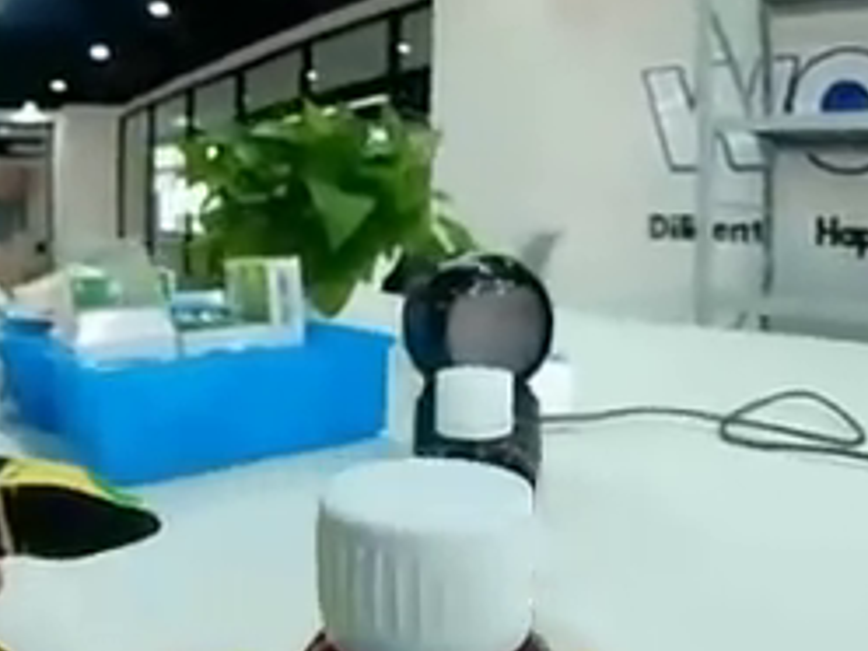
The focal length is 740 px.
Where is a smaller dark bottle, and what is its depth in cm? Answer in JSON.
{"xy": [474, 411], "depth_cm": 26.5}
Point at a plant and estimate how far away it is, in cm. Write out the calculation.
Position in the image: (327, 183)
Opposite edges: (193, 244), (430, 180)
Apparent size = sqrt((430 - 193)^2 + (244 - 180)^2) = 245 px
Actual size ≈ 27.8 cm
Distance from the camera = focal length * actual size / apparent size = 740 * 27.8 / 245 = 84.0 cm
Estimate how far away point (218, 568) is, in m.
0.318
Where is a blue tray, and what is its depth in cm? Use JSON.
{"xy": [138, 421], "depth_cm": 42.0}
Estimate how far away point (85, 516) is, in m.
0.204
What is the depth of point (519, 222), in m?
3.278
